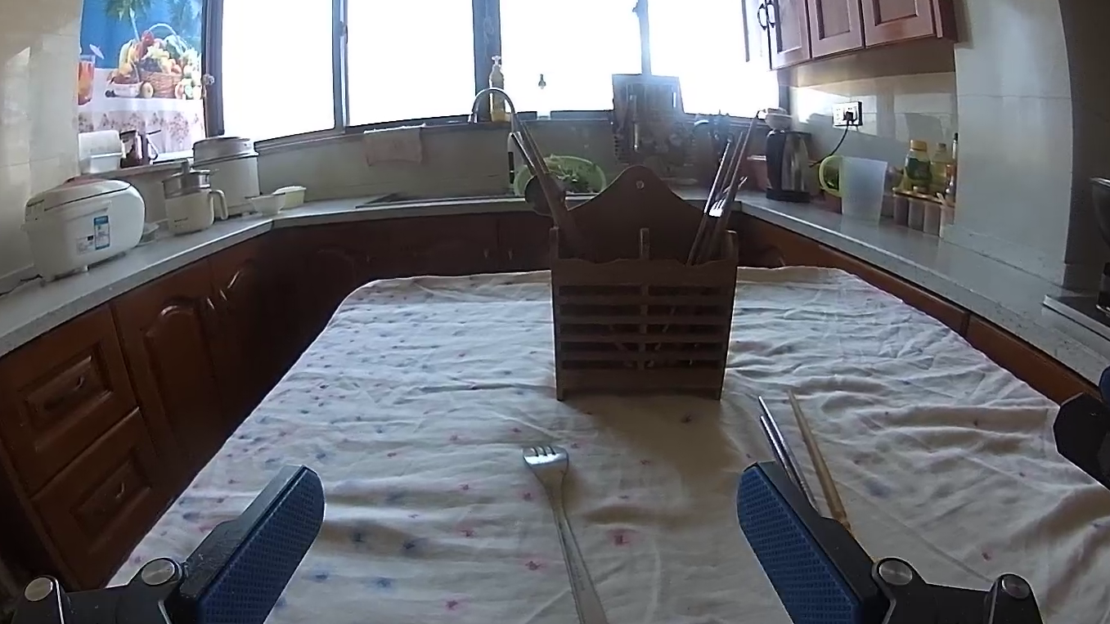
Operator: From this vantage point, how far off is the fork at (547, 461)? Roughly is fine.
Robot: 31 cm
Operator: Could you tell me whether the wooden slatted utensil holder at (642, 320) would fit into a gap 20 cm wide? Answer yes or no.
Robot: Yes
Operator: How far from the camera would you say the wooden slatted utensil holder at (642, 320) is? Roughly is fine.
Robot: 38 cm
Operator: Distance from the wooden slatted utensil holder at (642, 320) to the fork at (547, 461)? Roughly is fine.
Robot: 14 cm
